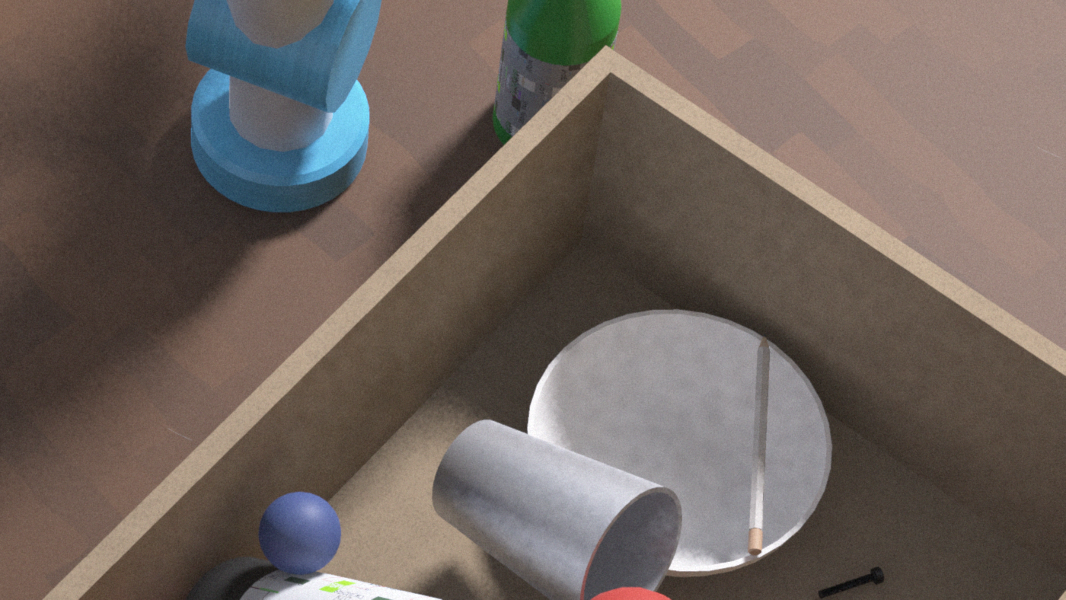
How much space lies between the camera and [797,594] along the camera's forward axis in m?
1.896

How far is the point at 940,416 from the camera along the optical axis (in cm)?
189.2

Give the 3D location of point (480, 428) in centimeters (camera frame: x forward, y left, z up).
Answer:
(183.0, 2.8, -6.9)

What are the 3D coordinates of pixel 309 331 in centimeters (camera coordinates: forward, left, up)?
(196.8, 13.0, -1.8)

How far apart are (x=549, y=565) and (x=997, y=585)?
289 millimetres

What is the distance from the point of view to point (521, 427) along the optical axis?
194.1 cm

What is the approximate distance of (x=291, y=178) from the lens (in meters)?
1.986

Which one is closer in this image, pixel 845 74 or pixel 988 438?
pixel 988 438

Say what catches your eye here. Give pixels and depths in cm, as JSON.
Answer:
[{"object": "ball", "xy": [299, 533], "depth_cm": 174.0}, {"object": "bowl", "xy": [691, 426], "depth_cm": 194.7}]

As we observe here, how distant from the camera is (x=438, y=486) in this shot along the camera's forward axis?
1.825m

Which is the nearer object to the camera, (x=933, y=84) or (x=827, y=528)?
(x=827, y=528)

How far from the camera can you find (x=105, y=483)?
190.1 cm

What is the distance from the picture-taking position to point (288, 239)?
2003 mm

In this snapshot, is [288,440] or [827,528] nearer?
[288,440]

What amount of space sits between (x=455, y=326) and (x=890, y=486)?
266 millimetres

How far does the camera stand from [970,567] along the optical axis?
6.286 feet

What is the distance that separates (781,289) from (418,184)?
25.0 centimetres

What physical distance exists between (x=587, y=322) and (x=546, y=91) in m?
0.137
